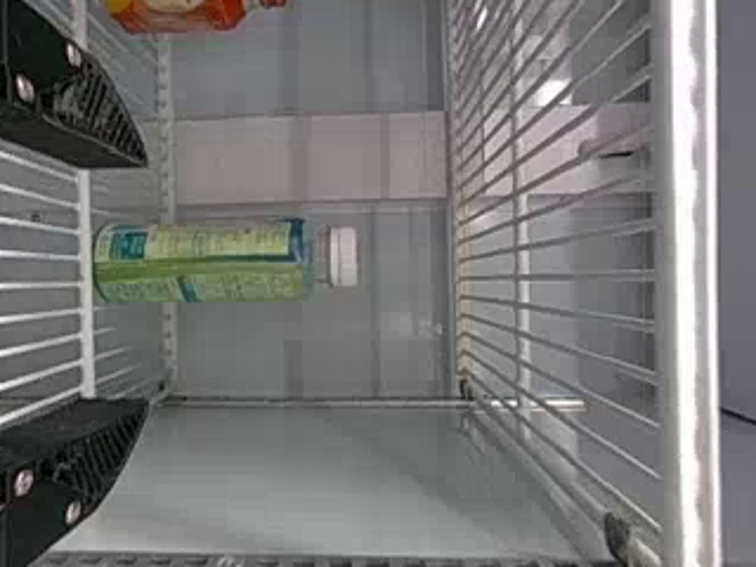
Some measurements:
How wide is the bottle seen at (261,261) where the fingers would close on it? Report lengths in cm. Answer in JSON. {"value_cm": 5.1}
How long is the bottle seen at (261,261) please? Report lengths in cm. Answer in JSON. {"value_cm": 17.2}
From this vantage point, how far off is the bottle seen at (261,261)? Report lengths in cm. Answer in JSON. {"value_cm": 33.2}
